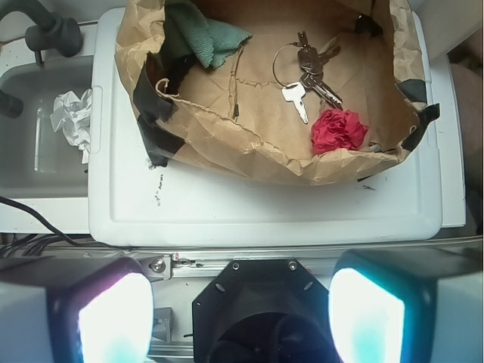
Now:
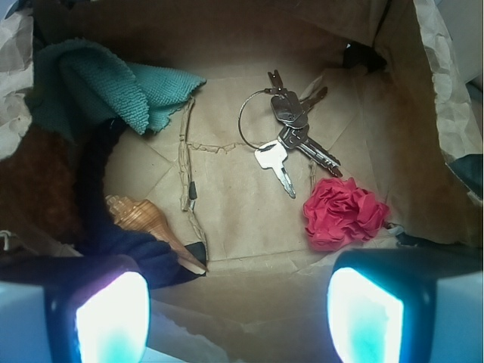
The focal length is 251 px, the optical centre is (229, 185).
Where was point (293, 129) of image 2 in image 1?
[311, 75]
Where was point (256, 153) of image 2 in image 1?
[283, 89]
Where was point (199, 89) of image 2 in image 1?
[247, 41]
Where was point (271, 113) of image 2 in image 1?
[297, 62]
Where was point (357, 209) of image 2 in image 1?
[346, 124]
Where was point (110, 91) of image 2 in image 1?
[191, 34]
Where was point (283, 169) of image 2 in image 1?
[301, 102]
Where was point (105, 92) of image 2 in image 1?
[188, 34]
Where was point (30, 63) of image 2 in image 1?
[163, 6]
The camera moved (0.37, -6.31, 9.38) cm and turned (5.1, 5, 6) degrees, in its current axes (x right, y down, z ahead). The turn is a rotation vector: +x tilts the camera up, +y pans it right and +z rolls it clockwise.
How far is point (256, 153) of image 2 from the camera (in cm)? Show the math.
In image 1: (283, 89)
Lens distortion: small
With the camera's turn undone = (283, 89) rotated by (-5.1, -5, -6) degrees = (251, 111)
Disparity in y = 111 − 153 = -42 px
Pixels from centre = 111 − 185 = -74 px
Depth = (focal length × move down − pixels from centre × move ahead) ÷ disparity = (251 × (-6.31) − (-74) × 9.38) ÷ (-42) = (-1583.81 − (-694.12)) ÷ (-42) = -889.69 ÷ (-42) = 21.2 cm
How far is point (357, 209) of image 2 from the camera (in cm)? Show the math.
In image 1: (346, 124)
Lens distortion: small
With the camera's turn undone = (346, 124) rotated by (-5.1, -5, -6) degrees = (313, 139)
Disparity in y = 139 − 209 = -70 px
Pixels from centre = 139 − 185 = -46 px
Depth = (focal length × move down − pixels from centre × move ahead) ÷ disparity = (251 × (-6.31) − (-46) × 9.38) ÷ (-70) = (-1583.81 − (-431.48)) ÷ (-70) = -1152.33 ÷ (-70) = 16.5 cm
